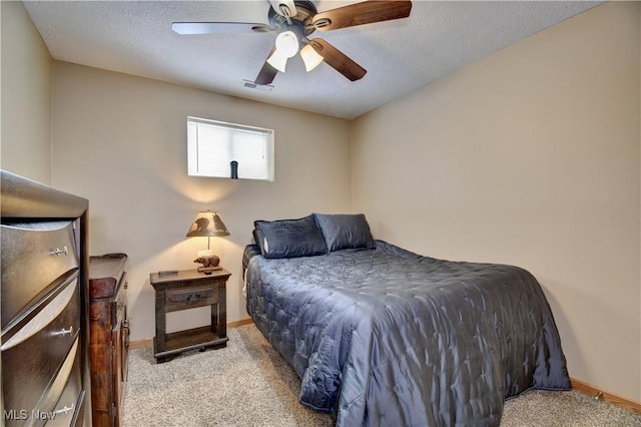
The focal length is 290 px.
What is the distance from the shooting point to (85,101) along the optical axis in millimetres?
2449

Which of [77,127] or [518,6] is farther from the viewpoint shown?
[77,127]

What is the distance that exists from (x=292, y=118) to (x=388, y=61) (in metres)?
1.38

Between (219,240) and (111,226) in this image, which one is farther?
(219,240)

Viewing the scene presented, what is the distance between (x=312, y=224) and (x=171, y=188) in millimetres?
1429

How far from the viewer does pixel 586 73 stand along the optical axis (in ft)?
6.22

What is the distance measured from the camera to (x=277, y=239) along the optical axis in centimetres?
268

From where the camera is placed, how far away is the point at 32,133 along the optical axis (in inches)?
76.2

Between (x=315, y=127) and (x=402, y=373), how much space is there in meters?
3.05

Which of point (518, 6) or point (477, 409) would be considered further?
point (518, 6)

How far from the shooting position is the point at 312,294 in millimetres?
1587

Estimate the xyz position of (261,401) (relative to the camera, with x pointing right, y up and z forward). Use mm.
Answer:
(-366, -1172, 1789)

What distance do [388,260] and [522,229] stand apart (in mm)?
1046

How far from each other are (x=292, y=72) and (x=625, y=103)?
236 cm

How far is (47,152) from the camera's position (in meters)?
2.25

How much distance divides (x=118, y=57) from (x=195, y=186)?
1.21m

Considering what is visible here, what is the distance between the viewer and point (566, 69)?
198cm

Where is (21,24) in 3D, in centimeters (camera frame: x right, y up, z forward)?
(-181, 115, 174)

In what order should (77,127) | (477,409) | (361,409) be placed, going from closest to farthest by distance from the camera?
(361,409), (477,409), (77,127)

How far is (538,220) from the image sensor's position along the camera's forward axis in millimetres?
2111

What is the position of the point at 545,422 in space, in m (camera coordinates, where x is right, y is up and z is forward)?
(1.25, -1.16, 1.59)

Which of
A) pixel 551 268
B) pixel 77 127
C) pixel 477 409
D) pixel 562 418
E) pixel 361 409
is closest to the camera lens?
pixel 361 409

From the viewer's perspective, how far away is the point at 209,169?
120 inches
